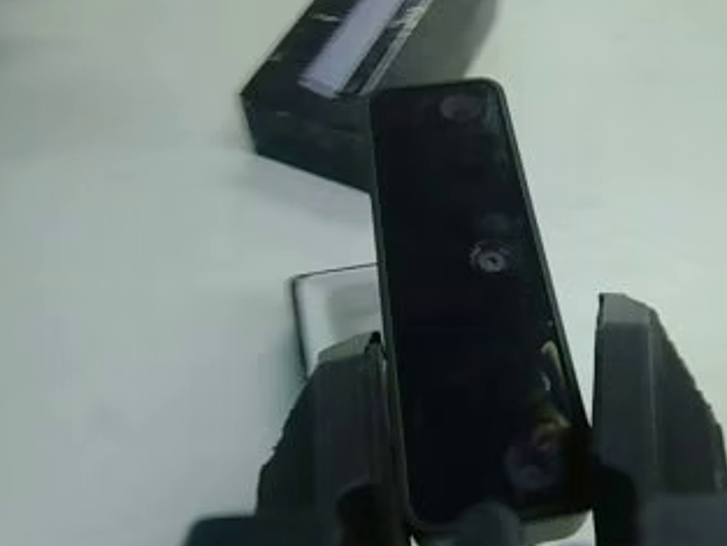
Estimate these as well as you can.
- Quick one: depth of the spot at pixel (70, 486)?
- Looks like 0.195 meters.
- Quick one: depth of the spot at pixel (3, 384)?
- Looks like 0.214 meters.
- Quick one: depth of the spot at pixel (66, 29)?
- Looks like 0.300 meters.
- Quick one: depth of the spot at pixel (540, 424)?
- Looks like 0.098 meters.
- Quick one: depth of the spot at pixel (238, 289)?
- Looks like 0.229 meters.
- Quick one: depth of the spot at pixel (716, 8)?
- Looks like 0.310 meters.
